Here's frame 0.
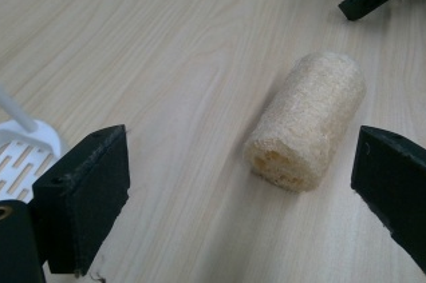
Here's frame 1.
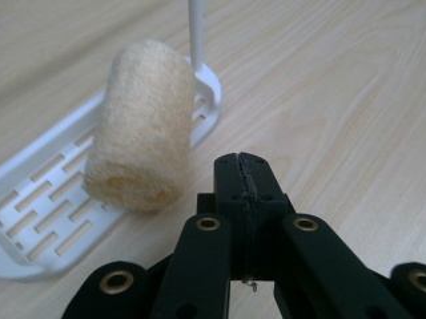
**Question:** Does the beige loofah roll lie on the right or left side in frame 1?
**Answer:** left

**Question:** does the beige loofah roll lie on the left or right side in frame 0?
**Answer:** right

